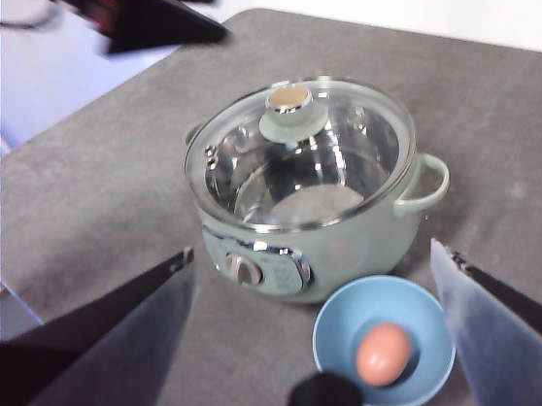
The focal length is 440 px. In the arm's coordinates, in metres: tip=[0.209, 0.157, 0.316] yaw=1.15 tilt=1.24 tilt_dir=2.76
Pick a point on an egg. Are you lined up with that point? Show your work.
Egg: at (383, 355)
Spot straight below the gripper: below the picture
Offset right in the picture ≈ 0.029 m
Offset up in the picture ≈ 0.103 m
Picture right, in the arm's axes = (cos(yaw), sin(yaw)) = (cos(1.15), sin(1.15)) = (0.408, 0.913)
Picture up, in the arm's axes = (-sin(yaw), cos(yaw)) = (-0.913, 0.408)
Move = offset right * picture right + offset up * picture up = 0.029 * (0.408, 0.913) + 0.103 * (-0.913, 0.408) = (-0.082, 0.069) m
New position = tip + move = (0.209, 0.157) + (-0.082, 0.069) = (0.127, 0.226) m
Distance to move = sqrt((-0.082)^2 + 0.069^2) = 0.107 m
Lined up (within 0.02 m)? 0.107 >= 0.02, so no
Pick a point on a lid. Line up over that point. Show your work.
Lid: at (301, 154)
Spot straight below the gripper: below the picture
Offset right in the picture ≈ -0.048 m
Offset up in the picture ≈ 0.360 m
Picture right, in the arm's axes = (cos(yaw), sin(yaw)) = (cos(1.15), sin(1.15)) = (0.408, 0.913)
Picture up, in the arm's axes = (-sin(yaw), cos(yaw)) = (-0.913, 0.408)
Move = offset right * picture right + offset up * picture up = -0.048 * (0.408, 0.913) + 0.360 * (-0.913, 0.408) = (-0.348, 0.103) m
New position = tip + move = (0.209, 0.157) + (-0.348, 0.103) = (-0.139, 0.260) m
Distance to move = sqrt((-0.348)^2 + 0.103^2) = 0.363 m
Lined up before moving (within 0.02 m)? 0.363 >= 0.02, so no
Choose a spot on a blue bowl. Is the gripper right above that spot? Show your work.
Blue bowl: at (372, 300)
Spot straight below the gripper: below the picture
Offset right in the picture ≈ 0.025 m
Offset up in the picture ≈ 0.158 m
Picture right, in the arm's axes = (cos(yaw), sin(yaw)) = (cos(1.15), sin(1.15)) = (0.408, 0.913)
Picture up, in the arm's axes = (-sin(yaw), cos(yaw)) = (-0.913, 0.408)
Move = offset right * picture right + offset up * picture up = 0.025 * (0.408, 0.913) + 0.158 * (-0.913, 0.408) = (-0.134, 0.087) m
New position = tip + move = (0.209, 0.157) + (-0.134, 0.087) = (0.075, 0.244) m
Distance to move = sqrt((-0.134)^2 + 0.087^2) = 0.160 m
Lined up (within 0.02 m)? 0.160 >= 0.02, so no
